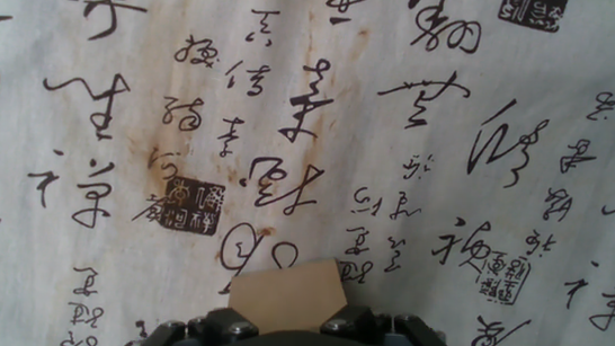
<question>Estimate how far from the lens pixel 337,76 is.</question>
<answer>roughly 10.0 inches</answer>
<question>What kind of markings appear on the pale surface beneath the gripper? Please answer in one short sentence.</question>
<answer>The surface bears dark, brush-style calligraphic characters and several seal-like stamps.</answer>
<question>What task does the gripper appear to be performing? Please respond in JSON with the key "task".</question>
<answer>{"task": "holding or grasping a tan object above a surface covered with calligraphy"}</answer>
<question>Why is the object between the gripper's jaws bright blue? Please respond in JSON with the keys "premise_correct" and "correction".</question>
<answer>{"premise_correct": false, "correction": "The object between the jaws is tan, not bright blue."}</answer>
<question>How far does pixel 454,112 lie from the point of view of this shot?</question>
<answer>roughly 10.5 inches</answer>
<question>Compute the depth of pixel 422,233 in camera coordinates.</question>
<answer>roughly 11.2 inches</answer>
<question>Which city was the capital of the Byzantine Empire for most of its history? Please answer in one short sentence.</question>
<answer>Constantinople was the capital of the Byzantine Empire for most of its history.</answer>
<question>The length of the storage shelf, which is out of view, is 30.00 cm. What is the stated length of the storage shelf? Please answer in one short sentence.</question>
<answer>The stated length of the storage shelf is 30.00 cm.</answer>
<question>depth of the calligraphy cloth at pixel 443,201</question>
<answer>roughly 11.1 inches</answer>
